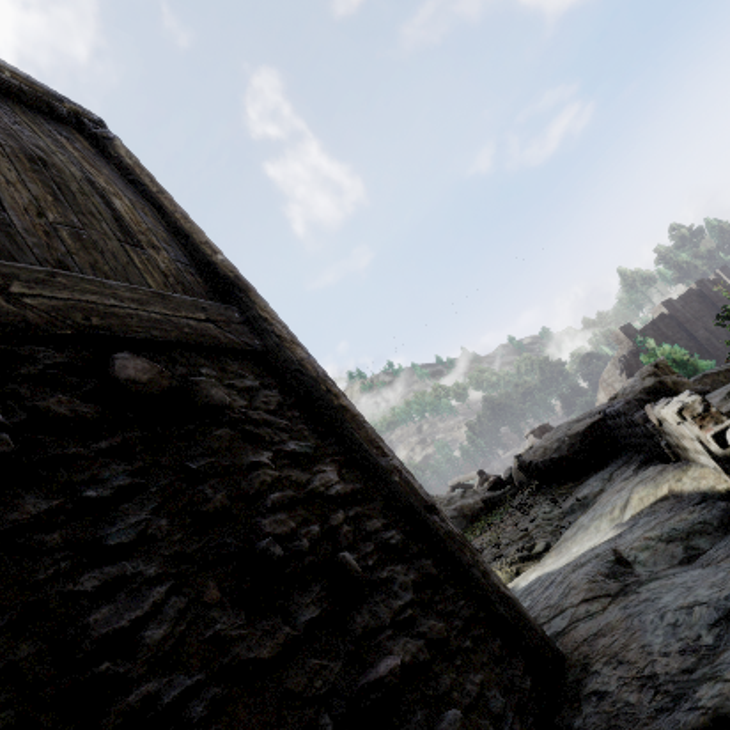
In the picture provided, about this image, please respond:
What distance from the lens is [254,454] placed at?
9.03 feet

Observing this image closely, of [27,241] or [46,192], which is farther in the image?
[46,192]

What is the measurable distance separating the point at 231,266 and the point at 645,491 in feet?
16.0

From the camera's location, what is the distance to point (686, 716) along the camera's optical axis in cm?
232

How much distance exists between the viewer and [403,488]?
3.59 m

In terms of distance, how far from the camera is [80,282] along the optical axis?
8.39ft

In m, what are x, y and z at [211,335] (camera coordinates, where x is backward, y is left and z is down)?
(-3.24, 0.92, -0.17)

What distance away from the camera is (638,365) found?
149 ft

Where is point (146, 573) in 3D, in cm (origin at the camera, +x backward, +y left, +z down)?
(-178, 72, 68)

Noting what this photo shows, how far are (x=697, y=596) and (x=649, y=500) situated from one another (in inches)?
120

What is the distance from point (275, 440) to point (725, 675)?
214cm

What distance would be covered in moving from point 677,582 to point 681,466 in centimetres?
322

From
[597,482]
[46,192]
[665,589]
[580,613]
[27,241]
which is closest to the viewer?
[27,241]

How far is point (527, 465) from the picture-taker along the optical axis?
11394 millimetres

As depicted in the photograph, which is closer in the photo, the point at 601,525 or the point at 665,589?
the point at 665,589

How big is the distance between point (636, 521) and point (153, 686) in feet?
16.6

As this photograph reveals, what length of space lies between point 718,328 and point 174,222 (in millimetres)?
53821

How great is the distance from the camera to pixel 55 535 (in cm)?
161

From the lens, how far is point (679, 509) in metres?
5.33

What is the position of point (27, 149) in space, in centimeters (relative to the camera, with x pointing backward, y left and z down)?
(-309, 200, -127)

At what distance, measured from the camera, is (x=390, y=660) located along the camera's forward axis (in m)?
2.21

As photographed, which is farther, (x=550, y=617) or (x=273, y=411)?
(x=550, y=617)

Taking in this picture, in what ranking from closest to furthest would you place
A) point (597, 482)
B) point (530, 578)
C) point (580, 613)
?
point (580, 613) < point (530, 578) < point (597, 482)
